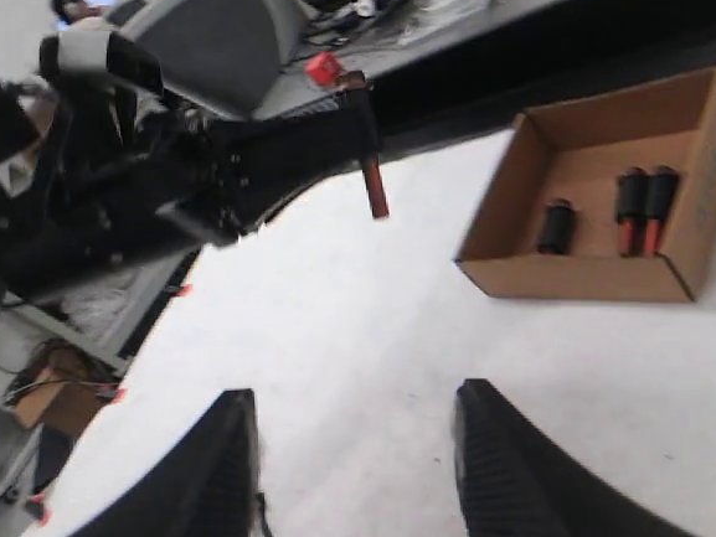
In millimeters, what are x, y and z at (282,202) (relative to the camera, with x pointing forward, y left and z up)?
(352, 44, 38)

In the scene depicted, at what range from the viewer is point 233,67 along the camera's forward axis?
130.7 centimetres

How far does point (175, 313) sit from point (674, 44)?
2.099ft

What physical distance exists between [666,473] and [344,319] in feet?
0.998

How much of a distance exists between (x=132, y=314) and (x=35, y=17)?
85.68 inches

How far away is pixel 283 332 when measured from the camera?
0.615m

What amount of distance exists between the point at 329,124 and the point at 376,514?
0.847 feet

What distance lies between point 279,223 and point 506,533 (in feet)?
2.261

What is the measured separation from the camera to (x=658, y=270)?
0.344 metres

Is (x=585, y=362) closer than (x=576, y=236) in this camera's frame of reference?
Yes

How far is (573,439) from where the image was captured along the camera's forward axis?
1.171ft

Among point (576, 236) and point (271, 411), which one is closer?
point (576, 236)

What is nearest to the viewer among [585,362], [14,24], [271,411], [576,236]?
[585,362]

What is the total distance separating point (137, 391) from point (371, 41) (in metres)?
0.533

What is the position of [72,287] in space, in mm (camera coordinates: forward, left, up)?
(324, 152, -10)

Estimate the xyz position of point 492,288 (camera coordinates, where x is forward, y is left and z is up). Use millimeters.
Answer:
(443, -97, -14)

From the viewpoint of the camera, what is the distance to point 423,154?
643 millimetres

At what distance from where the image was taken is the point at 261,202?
34.0 cm

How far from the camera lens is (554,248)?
0.434 m

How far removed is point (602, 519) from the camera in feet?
0.244

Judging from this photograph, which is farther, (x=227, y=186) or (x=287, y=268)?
(x=287, y=268)

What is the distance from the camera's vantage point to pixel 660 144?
0.444 metres

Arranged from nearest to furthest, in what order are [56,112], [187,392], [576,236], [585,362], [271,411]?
[56,112], [585,362], [576,236], [271,411], [187,392]
